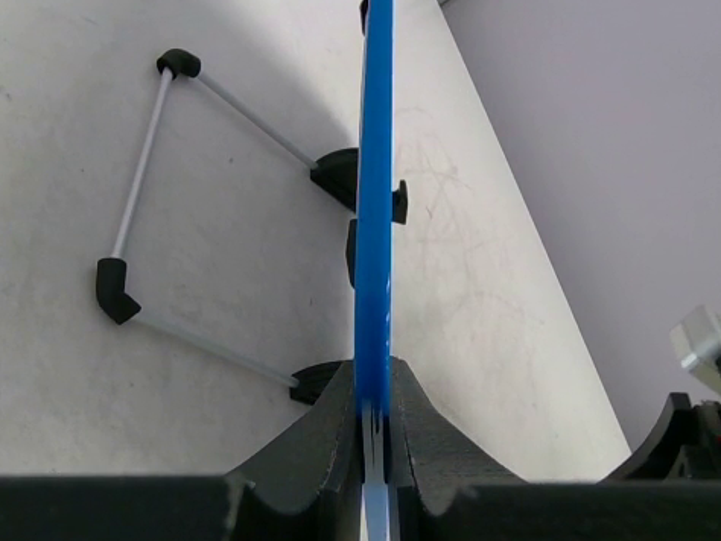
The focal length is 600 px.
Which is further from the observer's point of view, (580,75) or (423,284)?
(580,75)

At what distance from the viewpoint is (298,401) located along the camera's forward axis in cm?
28.7

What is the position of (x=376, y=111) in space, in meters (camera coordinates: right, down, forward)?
(0.003, -0.032, 0.122)

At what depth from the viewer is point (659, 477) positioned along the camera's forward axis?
335 mm

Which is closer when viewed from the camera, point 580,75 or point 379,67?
point 379,67

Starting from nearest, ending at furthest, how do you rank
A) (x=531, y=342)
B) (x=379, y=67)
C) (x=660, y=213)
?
(x=379, y=67), (x=531, y=342), (x=660, y=213)

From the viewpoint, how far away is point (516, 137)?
2.594 ft

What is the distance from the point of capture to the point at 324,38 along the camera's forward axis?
1.519ft

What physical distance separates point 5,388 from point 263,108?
0.225 m

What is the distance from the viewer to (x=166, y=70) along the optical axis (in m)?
0.300

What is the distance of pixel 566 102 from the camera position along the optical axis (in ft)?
2.483

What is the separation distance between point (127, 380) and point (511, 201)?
0.574 m

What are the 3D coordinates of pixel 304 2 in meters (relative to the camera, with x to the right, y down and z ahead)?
(-0.041, -0.202, 0.461)

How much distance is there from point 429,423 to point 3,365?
15.3 cm

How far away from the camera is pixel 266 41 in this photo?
39.3 centimetres

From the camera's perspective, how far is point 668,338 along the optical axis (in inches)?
28.52
